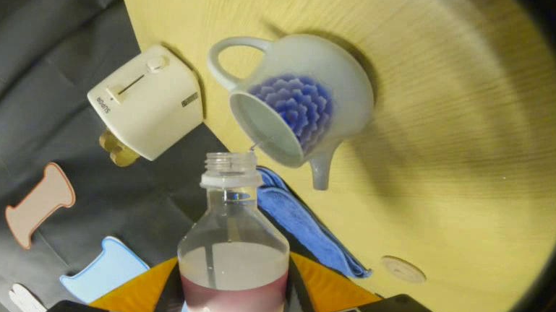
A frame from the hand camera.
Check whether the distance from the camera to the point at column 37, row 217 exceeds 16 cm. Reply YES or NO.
YES
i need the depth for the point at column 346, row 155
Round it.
24 cm
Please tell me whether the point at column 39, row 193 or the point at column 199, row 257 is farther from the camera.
the point at column 39, row 193
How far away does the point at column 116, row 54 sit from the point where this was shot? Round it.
50 cm
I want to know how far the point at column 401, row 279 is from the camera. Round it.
38 cm
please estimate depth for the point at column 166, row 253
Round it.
49 cm
